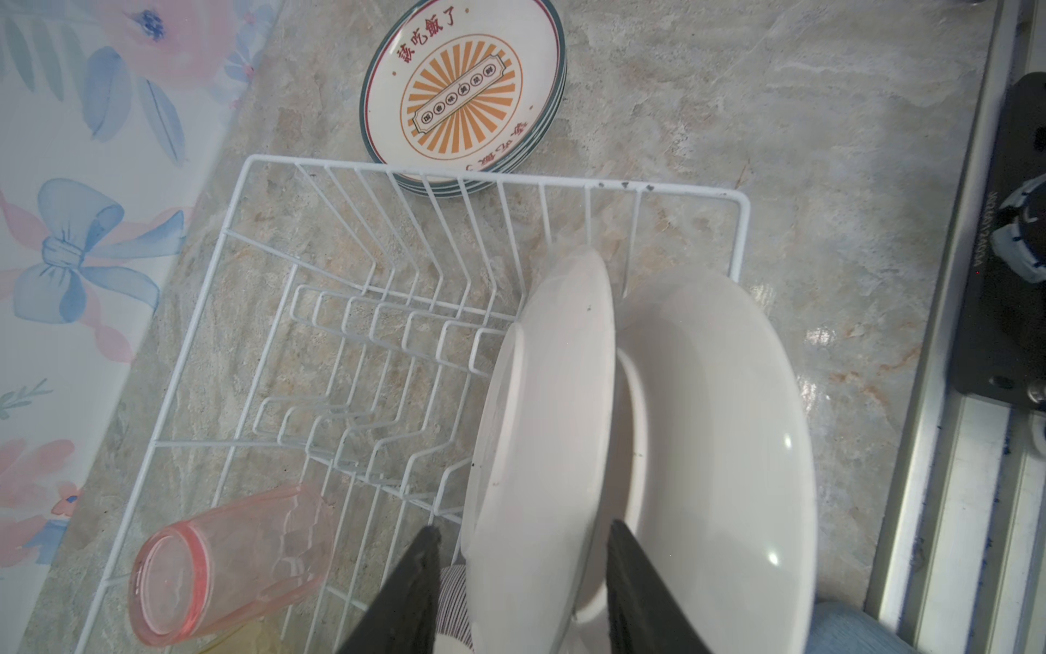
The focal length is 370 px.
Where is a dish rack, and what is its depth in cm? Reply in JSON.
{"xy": [365, 291], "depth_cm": 36.0}
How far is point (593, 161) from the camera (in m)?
0.316
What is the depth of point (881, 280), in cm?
24.2
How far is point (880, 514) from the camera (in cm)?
22.2
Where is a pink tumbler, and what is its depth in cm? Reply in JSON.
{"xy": [241, 559], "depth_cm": 23.5}
